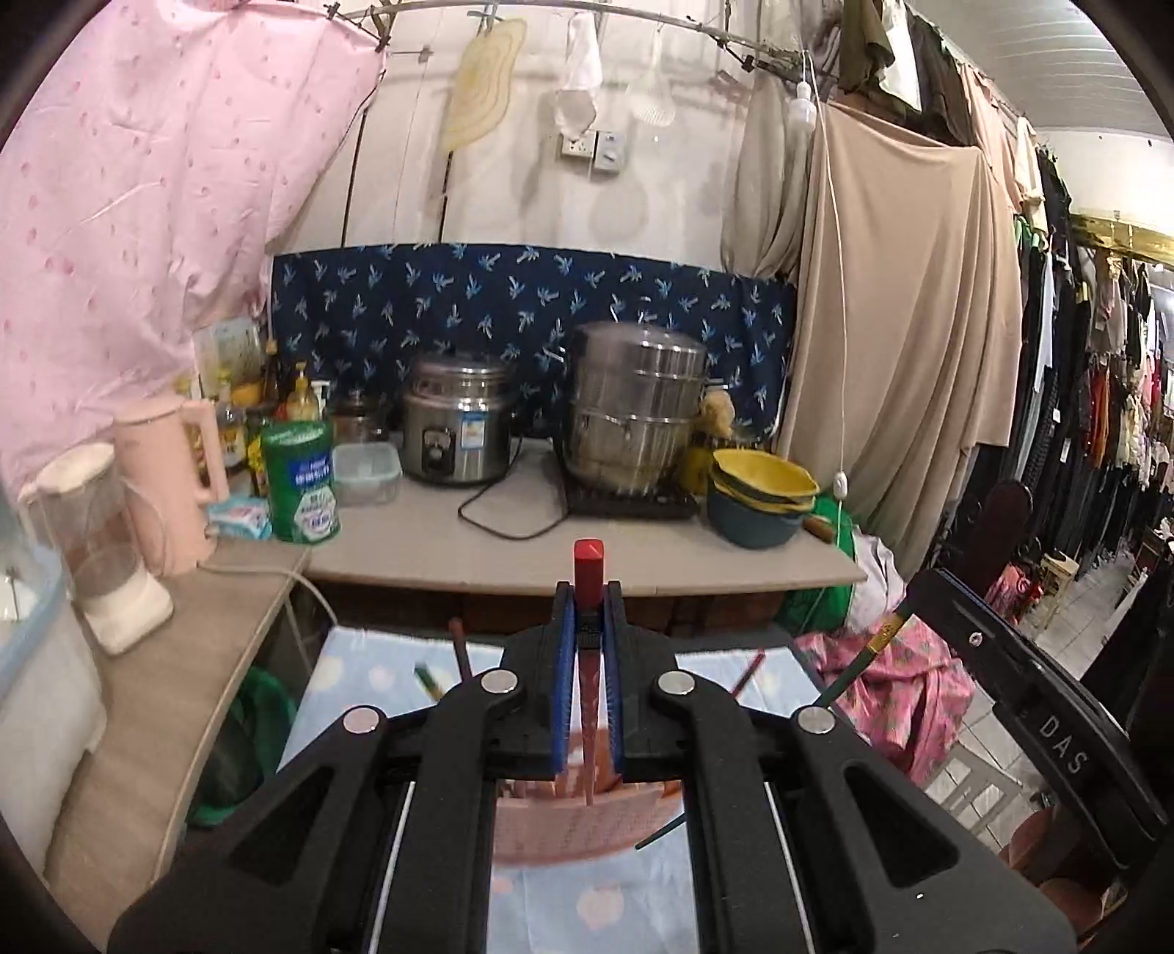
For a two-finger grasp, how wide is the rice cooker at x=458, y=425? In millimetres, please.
213 mm
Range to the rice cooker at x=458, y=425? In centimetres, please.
86.0 cm
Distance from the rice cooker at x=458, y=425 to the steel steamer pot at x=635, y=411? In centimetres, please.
34.3 cm
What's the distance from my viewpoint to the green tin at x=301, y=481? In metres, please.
0.599 m
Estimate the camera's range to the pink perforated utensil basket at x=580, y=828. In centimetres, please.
27.0 cm
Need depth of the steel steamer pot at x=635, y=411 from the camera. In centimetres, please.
82.3 cm
